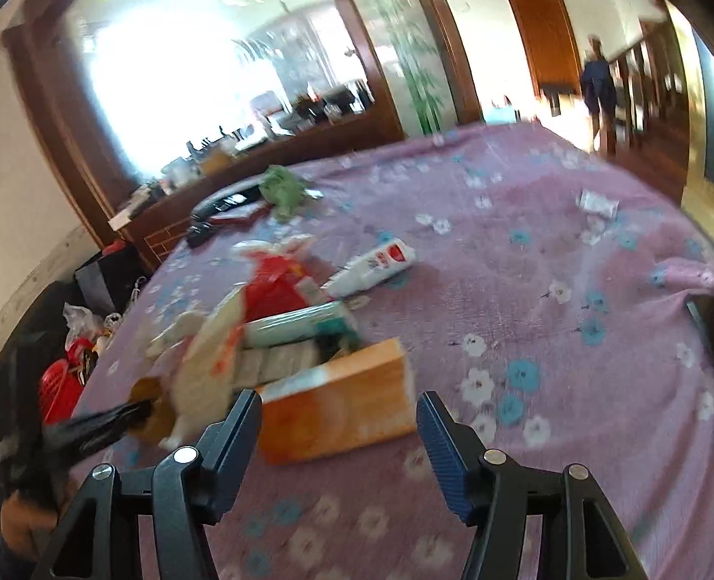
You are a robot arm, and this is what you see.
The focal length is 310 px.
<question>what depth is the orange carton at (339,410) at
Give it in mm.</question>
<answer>The camera is 164mm from the orange carton at (339,410).</answer>
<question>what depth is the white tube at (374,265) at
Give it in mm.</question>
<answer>The camera is 285mm from the white tube at (374,265).</answer>
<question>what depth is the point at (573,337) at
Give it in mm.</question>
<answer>The camera is 179mm from the point at (573,337).</answer>
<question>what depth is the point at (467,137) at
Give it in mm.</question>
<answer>The camera is 550mm from the point at (467,137).</answer>
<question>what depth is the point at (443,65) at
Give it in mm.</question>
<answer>The camera is 755mm from the point at (443,65).</answer>
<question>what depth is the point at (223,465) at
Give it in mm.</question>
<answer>The camera is 67mm from the point at (223,465).</answer>
